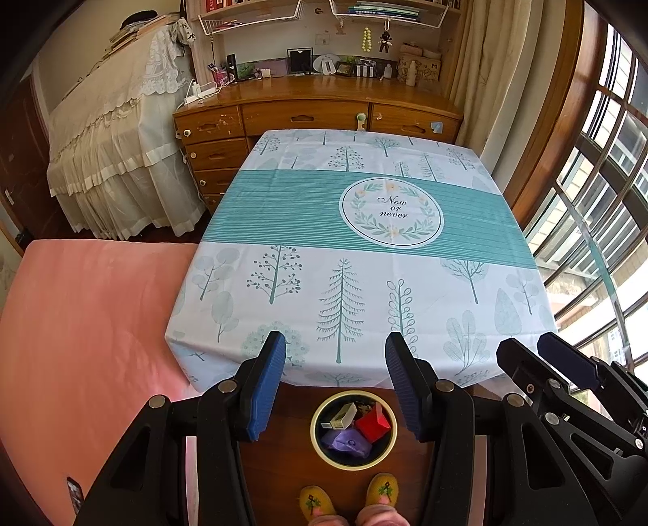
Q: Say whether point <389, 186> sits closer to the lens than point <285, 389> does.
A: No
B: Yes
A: B
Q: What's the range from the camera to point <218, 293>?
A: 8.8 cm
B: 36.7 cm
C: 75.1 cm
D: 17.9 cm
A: B
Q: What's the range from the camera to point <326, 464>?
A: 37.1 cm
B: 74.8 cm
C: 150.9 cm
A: B
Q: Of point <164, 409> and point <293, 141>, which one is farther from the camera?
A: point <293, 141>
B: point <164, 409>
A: A
